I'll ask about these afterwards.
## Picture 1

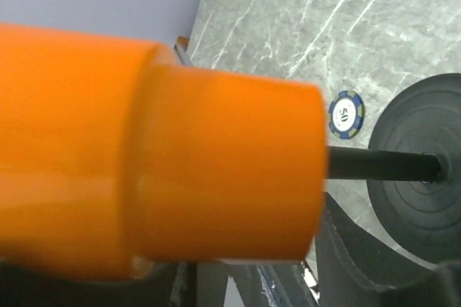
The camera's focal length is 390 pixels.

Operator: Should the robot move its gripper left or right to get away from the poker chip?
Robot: left
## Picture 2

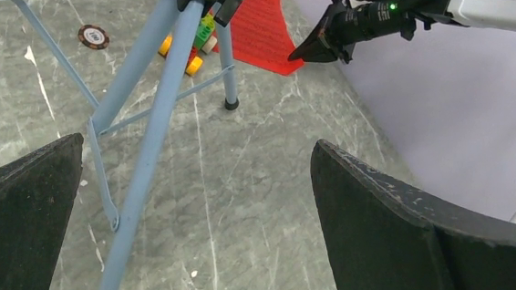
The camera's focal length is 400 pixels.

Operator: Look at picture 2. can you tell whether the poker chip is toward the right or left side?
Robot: left
